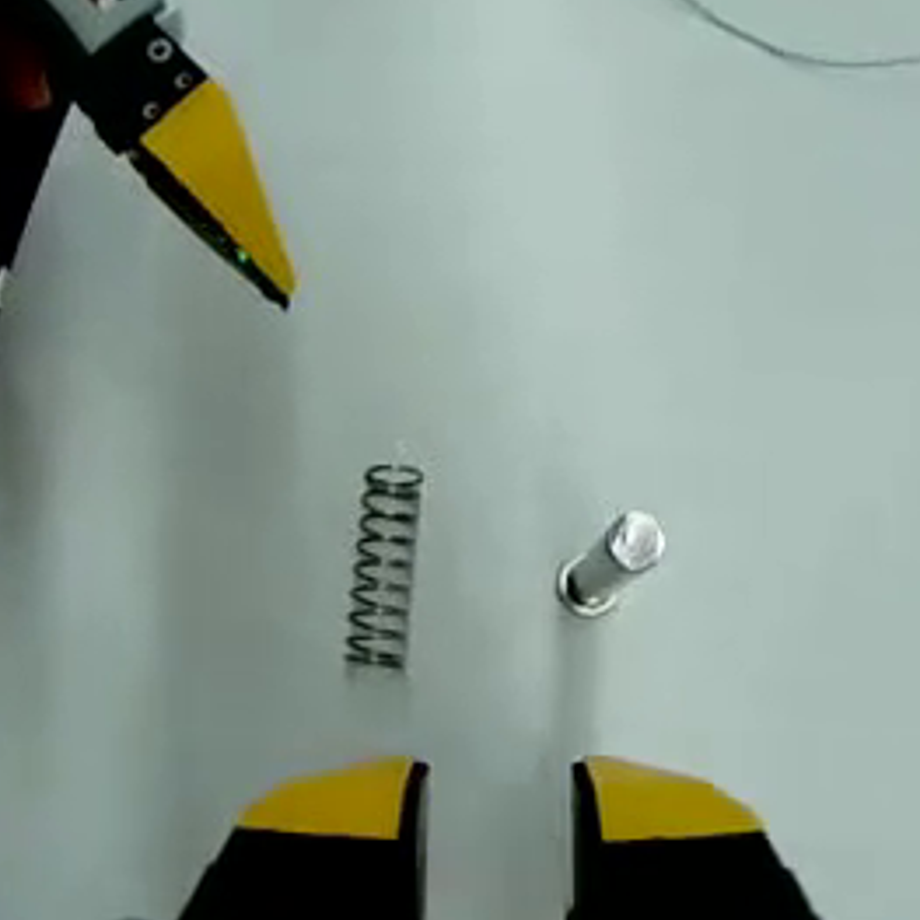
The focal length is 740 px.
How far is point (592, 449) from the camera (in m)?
0.206
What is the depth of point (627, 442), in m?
0.207
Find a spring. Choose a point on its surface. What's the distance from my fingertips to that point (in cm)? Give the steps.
Where the fingertips would meet: at (525, 752), depth ≈ 12.5 cm
Spring: at (376, 638), depth ≈ 18.1 cm
Forward = object depth - fingertip depth = 18.1 - 12.5 = 5.6 cm
Right of the fingertips ≈ -3.7 cm
Down from the fingertips ≈ -0.5 cm
Total distance = sqrt(forward^2 + right^2 + down^2) = sqrt(5.6^2 + (-3.7)^2 + (-0.5)^2) = 6.7 cm
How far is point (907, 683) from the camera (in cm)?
18.3
